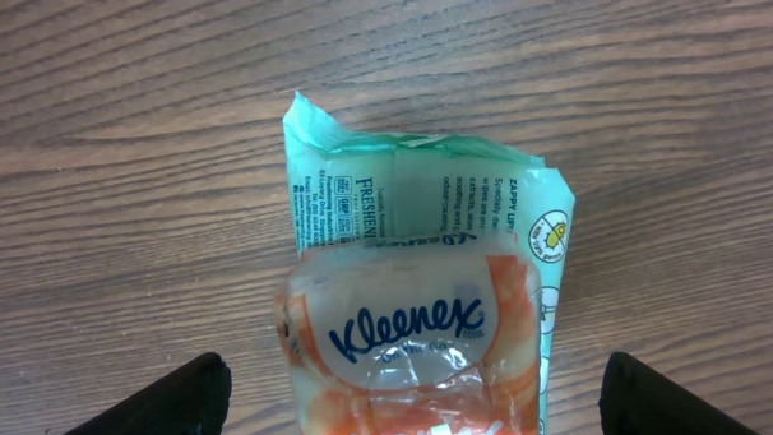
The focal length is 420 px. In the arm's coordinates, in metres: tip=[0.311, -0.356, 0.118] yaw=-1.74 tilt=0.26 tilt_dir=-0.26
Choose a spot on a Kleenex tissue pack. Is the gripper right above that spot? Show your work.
Kleenex tissue pack: at (420, 320)
Where the gripper would land: (404, 377)
Gap right in the image ≈ 0.003 m
Gap up in the image ≈ 0.020 m
Image right, in the arm's axes = (cos(yaw), sin(yaw)) = (cos(-1.74), sin(-1.74)) = (-0.168, -0.986)
Image up, in the arm's axes = (-sin(yaw), cos(yaw)) = (0.986, -0.168)
Move = gap right × image right + gap up × image up = 0.003 × (-0.168, -0.986) + 0.020 × (0.986, -0.168) = (0.019, -0.006) m
New position = tip + move = (0.311, -0.356) + (0.019, -0.006) = (0.330, -0.362) m
Distance to move = √(0.019² + (-0.006)²) = 0.01992 m
Lined up (within 0.02 m)? 0.01992 < 0.02, so yes
